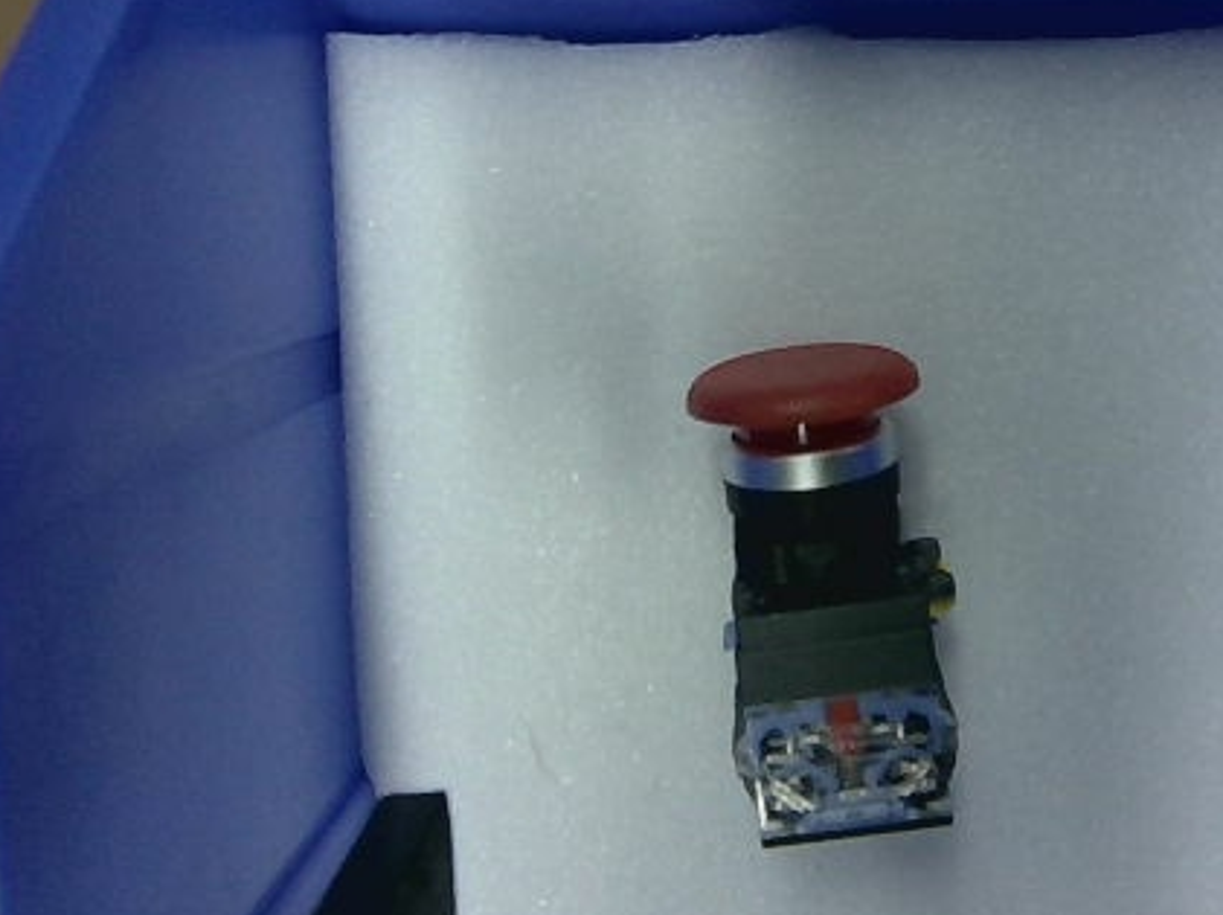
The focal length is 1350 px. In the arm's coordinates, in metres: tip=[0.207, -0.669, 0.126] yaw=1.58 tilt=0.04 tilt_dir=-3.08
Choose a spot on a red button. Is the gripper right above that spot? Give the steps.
Red button: at (817, 396)
Going straight down, the gripper lands at: (852, 665)
Gap right in the image ≈ -0.006 m
Gap up in the image ≈ 0.044 m
Image right, in the arm's axes = (cos(yaw), sin(yaw)) = (cos(1.58), sin(1.58)) = (-0.009, 1.000)
Image up, in the arm's axes = (-sin(yaw), cos(yaw)) = (-1.000, -0.009)
Move = gap right × image right + gap up × image up = -0.006 × (-0.009, 1.000) + 0.044 × (-1.000, -0.009) = (-0.044, -0.006) m
New position = tip + move = (0.207, -0.669) + (-0.044, -0.006) = (0.163, -0.675) m
Distance to move = √((-0.044)² + (-0.006)²) = 0.044 m
Lined up (within 0.02 m)? 0.044 ≥ 0.02, so no
